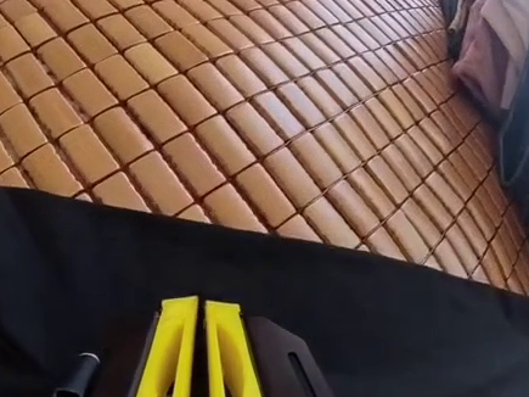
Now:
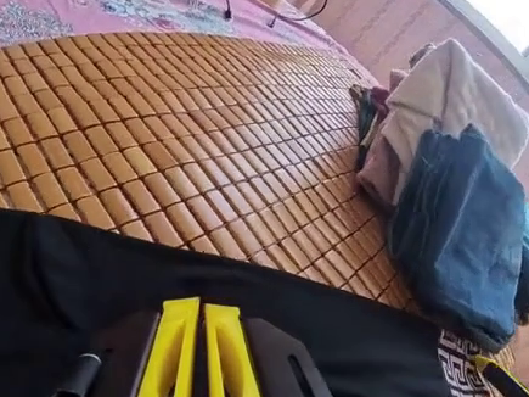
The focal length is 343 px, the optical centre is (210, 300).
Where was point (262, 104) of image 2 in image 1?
out of view
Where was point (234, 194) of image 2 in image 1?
[295, 96]
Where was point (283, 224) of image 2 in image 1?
[369, 136]
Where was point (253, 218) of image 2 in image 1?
[326, 130]
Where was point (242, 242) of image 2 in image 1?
[313, 169]
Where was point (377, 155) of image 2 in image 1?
[478, 42]
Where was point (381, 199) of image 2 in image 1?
[486, 100]
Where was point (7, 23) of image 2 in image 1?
out of view
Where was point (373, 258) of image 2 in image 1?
[483, 184]
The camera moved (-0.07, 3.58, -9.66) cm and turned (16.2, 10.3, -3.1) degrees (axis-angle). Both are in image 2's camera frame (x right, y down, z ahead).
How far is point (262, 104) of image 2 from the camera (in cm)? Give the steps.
Match in image 1: out of view, so can't triangulate
Estimated depth ≈ 46.4 cm
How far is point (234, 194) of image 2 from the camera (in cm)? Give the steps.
Match in image 1: (295, 96)
Lens distortion: too large to triangulate
Estimated depth ≈ 35.0 cm
